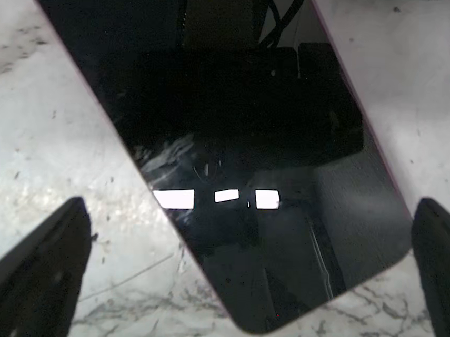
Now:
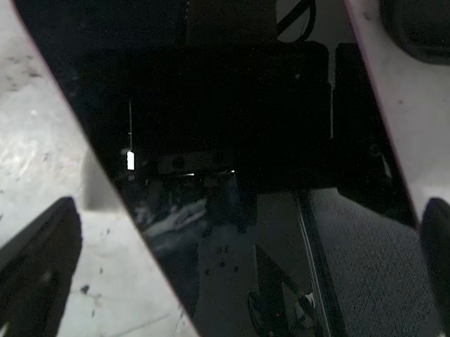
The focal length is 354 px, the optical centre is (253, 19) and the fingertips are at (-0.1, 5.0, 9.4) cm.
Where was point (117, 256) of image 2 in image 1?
[121, 202]
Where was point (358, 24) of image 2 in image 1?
out of view
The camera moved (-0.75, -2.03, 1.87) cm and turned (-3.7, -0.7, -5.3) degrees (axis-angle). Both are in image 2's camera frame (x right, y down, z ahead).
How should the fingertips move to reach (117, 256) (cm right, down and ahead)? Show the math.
Match in image 1: (121, 202)
Lens distortion: small
With the camera's turn undone = (121, 202) rotated by (3.7, 0.7, 5.3) degrees = (115, 161)
Shift in y = 161 - 256 = -95 px
Pixels from centre = 161 - 19 = 142 px
Depth = (focal length · move down - pixels from centre · move ahead) / shift = (354 · (-2.03) - 142 · 1.87) / (-95) = (-718.62 - 265.54) / (-95) = -984.16 / (-95) = 10.4 cm
Right of the camera ≈ -4.0 cm
Down from the camera ≈ 6.5 cm
Offset = (right, down, depth) - fingertips = (-4.0, 6.5, 10.4) - (-0.1, 5.0, 9.4) = (-3.9, 1.5, 1.0) cm
Is that point where the fingertips would close? maybe
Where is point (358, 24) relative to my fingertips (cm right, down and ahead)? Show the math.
Match in image 1: out of view, so can't triangulate
Depth by eye ≈ 9.5 cm
Right of the camera = (x - centre x) · depth / focal length = (358 - 253) · 9.5 / 354 = 2.8 cm
Down from the camera = (y - centre y) · depth / focal length = (24 - 19) · 9.5 / 354 = 0.1 cm
Offset = (right, down, depth) - fingertips = (2.8, 0.1, 9.5) - (-0.1, 5.0, 9.4) = (2.9, -4.9, 0.1) cm
Is that point where the fingertips would close? no
